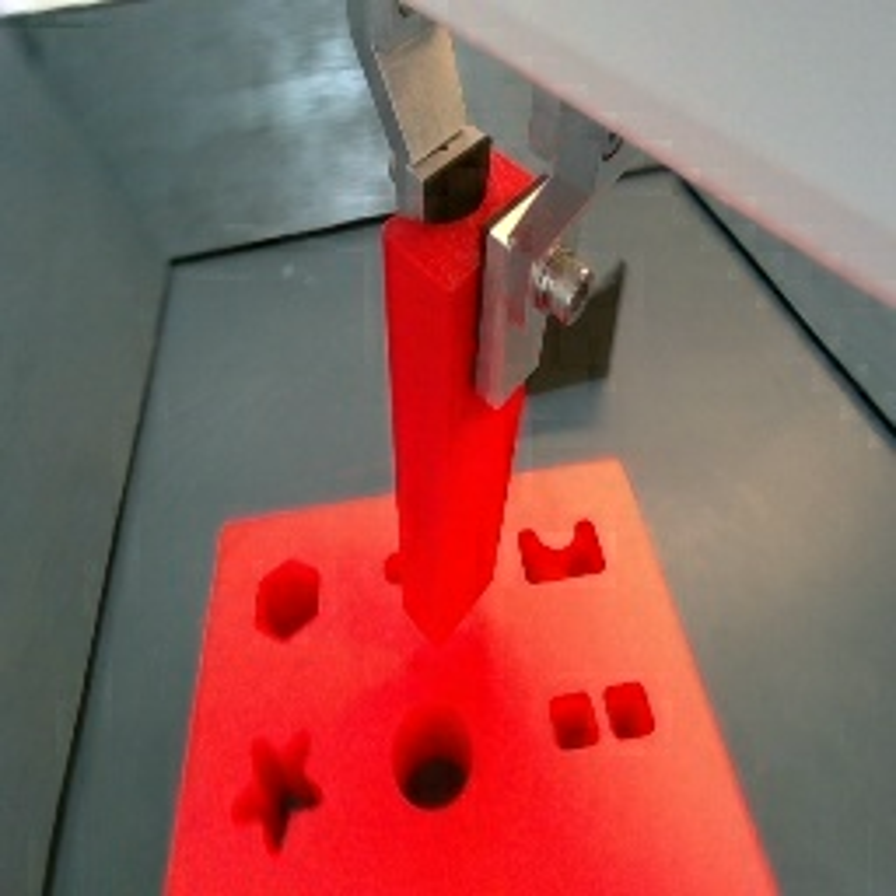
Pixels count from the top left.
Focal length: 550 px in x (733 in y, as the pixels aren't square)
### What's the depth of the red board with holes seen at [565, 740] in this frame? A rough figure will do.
roughly 255 millimeters

